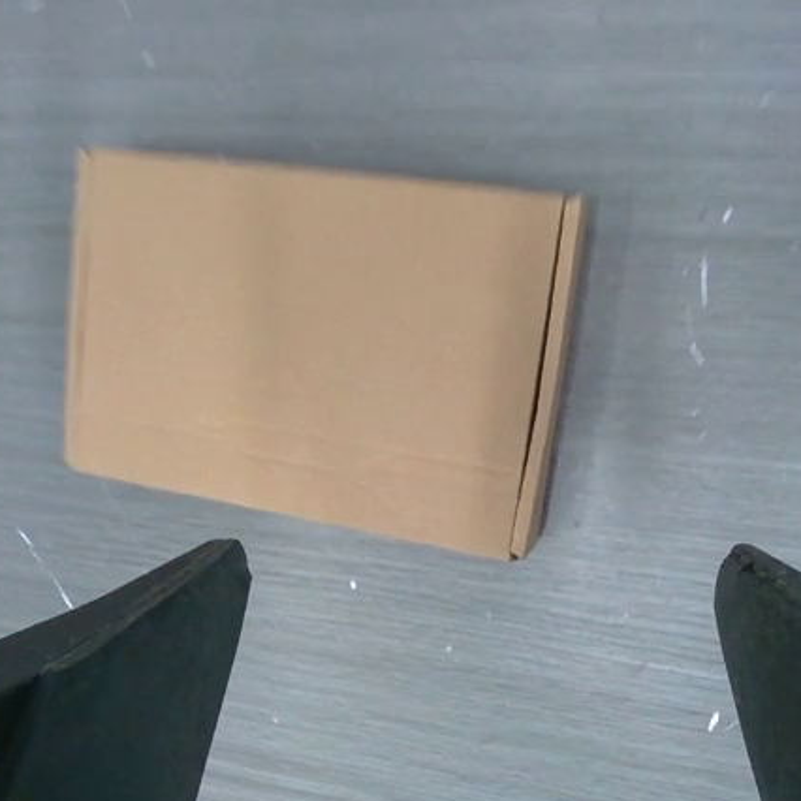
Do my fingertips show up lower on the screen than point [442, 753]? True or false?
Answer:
False.
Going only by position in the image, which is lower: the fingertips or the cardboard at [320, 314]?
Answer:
The fingertips.
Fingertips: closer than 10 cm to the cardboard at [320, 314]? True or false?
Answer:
False.
